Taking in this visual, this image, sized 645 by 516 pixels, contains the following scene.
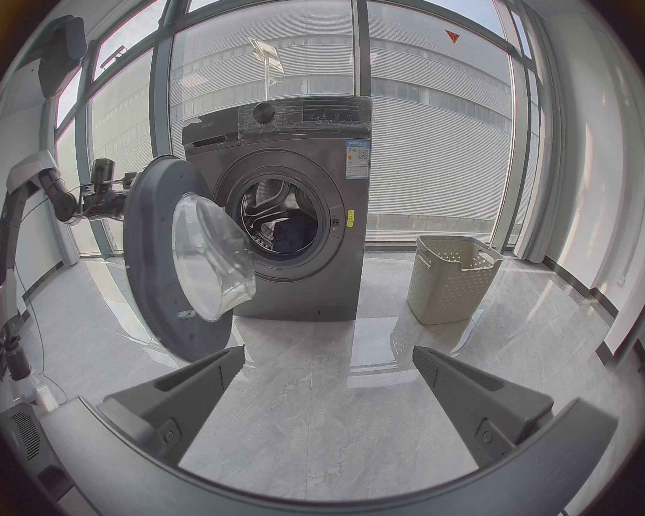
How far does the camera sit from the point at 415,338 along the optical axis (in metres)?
0.688

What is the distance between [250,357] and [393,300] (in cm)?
73.8

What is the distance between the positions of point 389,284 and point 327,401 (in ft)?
2.406

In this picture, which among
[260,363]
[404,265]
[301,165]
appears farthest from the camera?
[404,265]

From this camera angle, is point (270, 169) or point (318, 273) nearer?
point (270, 169)

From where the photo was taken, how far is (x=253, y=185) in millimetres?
525

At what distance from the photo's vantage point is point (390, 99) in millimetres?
876

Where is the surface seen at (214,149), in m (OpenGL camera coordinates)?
(-0.327, 0.329, -0.449)

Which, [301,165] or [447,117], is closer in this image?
[301,165]

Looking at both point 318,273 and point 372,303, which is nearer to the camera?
point 318,273

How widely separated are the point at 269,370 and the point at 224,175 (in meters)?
0.686

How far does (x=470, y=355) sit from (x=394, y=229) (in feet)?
3.426

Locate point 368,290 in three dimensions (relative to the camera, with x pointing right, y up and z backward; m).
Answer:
(0.259, -0.183, -0.988)

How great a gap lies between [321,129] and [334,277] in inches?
18.98

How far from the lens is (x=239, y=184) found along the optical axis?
512 mm

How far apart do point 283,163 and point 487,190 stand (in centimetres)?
173.5

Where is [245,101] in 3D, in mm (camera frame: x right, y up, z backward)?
(-519, 1047, -919)

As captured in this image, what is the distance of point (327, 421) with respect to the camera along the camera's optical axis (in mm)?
432

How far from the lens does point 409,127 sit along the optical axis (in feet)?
3.184

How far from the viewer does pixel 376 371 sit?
1.885 ft

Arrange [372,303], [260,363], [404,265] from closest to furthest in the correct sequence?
[260,363] < [372,303] < [404,265]

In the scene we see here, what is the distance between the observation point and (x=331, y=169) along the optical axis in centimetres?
48.2

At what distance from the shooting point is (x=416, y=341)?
674 mm
